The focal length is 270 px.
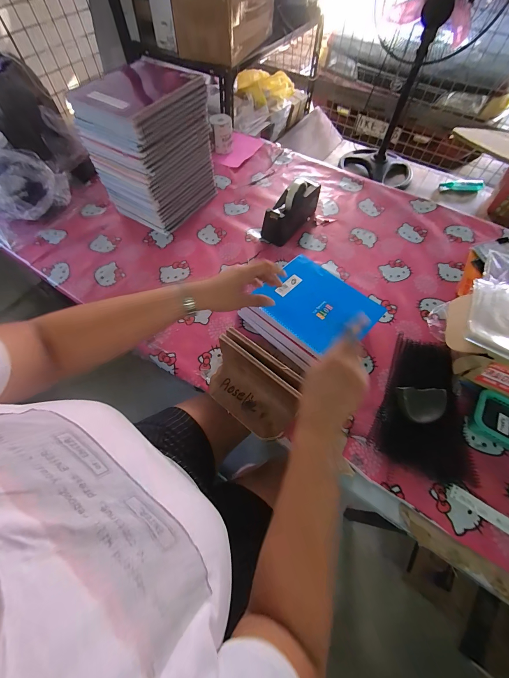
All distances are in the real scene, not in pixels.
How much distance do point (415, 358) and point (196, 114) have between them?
79.2 cm

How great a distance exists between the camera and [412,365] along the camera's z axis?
0.596m

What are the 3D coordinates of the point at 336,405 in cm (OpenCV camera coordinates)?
(9.9, 8.1, 33.0)

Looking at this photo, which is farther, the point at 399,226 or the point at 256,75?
the point at 256,75

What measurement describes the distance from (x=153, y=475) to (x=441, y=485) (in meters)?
0.500

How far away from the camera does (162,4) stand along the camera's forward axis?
932mm

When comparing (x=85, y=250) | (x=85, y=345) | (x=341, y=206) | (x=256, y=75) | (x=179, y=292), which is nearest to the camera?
(x=85, y=345)

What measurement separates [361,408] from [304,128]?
5.416ft

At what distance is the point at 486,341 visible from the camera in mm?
529

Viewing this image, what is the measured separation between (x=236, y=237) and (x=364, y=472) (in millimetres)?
666

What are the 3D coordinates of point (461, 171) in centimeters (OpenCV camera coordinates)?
(112.1, -91.0, 147.1)

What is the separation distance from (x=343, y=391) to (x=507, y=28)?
5.625 feet

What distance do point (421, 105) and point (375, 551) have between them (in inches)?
79.97

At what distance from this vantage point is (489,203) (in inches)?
54.09

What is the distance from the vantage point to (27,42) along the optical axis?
884 millimetres

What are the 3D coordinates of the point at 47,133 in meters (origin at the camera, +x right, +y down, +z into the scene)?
(-0.635, -0.630, 0.832)

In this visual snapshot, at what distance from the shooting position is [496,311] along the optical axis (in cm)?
58.4

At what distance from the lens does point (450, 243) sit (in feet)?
2.587

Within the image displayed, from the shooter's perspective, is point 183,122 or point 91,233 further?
point 91,233

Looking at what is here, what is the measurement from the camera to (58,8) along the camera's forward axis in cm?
90.3

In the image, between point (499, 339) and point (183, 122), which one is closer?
point (499, 339)

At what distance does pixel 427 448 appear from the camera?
51.2 cm

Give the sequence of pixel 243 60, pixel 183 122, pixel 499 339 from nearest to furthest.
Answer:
pixel 499 339 → pixel 183 122 → pixel 243 60
